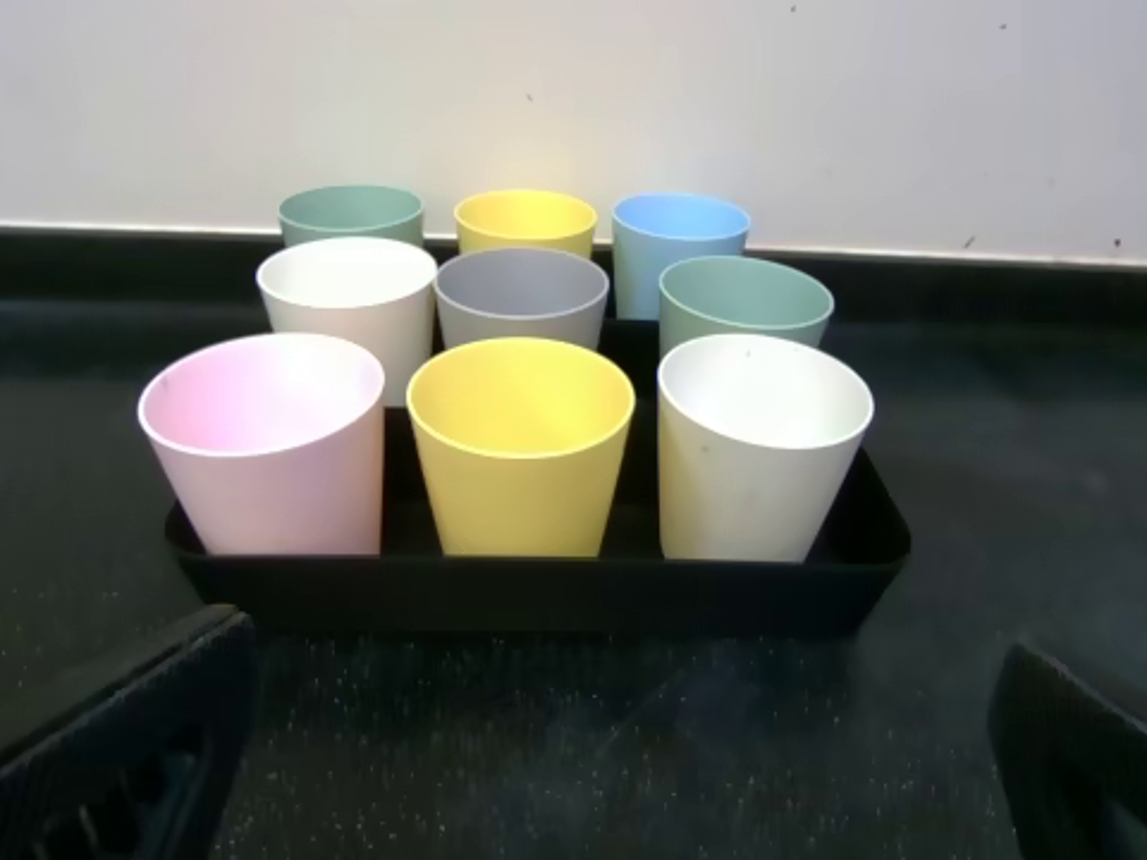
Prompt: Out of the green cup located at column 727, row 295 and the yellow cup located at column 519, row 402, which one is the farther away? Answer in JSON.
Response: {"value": "green cup"}

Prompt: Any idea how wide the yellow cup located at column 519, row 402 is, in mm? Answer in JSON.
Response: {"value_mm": 66}

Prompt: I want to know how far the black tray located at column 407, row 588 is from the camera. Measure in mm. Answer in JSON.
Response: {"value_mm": 264}

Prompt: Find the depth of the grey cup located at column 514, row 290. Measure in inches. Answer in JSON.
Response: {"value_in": 14.3}

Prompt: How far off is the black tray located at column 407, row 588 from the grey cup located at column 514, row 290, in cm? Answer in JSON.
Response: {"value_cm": 15.9}

